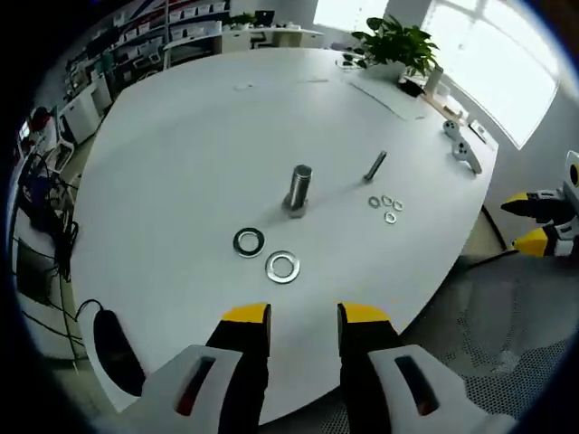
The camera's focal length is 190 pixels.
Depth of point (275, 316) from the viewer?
17.5 cm
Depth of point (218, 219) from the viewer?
21.6 cm
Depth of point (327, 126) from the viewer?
34.0 cm
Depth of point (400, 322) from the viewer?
18.3 cm
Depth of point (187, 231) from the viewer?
20.2 cm
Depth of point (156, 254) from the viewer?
18.0 cm
